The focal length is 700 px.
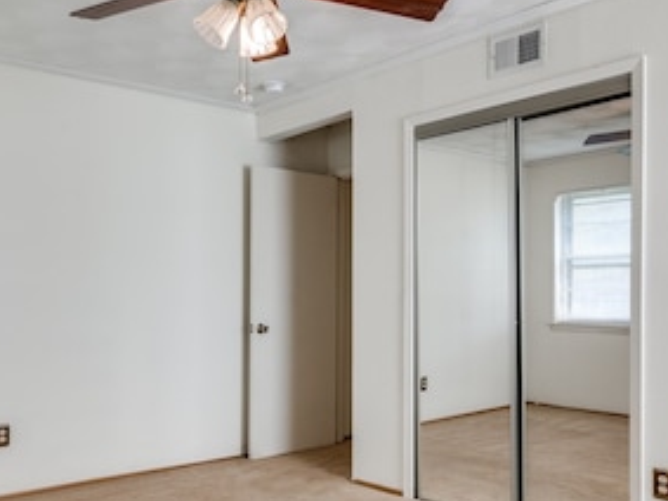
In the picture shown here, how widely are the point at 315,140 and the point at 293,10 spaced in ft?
7.27

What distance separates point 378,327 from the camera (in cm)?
414

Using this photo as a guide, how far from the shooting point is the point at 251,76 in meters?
4.27

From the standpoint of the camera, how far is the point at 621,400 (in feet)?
10.2

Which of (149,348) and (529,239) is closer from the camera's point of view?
(529,239)

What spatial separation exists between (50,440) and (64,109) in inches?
76.9

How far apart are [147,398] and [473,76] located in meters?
2.73

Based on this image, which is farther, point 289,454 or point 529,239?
point 289,454

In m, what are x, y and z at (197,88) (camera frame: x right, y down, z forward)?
(-0.89, -1.02, 4.51)

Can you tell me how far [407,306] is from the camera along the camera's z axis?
3.98 m

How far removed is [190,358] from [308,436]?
1121 millimetres

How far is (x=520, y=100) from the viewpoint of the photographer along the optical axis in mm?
3492

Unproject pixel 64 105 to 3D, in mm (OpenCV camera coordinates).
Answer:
(-1604, -850, 4119)

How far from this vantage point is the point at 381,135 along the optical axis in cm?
417

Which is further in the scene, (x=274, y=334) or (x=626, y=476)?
(x=274, y=334)

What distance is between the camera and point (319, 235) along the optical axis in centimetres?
523

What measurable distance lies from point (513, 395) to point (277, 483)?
155cm

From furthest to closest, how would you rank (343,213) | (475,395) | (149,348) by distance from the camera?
1. (343,213)
2. (149,348)
3. (475,395)

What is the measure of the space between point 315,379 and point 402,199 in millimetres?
1744

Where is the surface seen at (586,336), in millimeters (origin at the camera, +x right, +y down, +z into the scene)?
(1160, 410, 3314)

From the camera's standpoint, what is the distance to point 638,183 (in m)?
3.06

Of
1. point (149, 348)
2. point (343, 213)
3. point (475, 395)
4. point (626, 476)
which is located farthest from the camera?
point (343, 213)

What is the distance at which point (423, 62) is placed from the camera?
394 cm
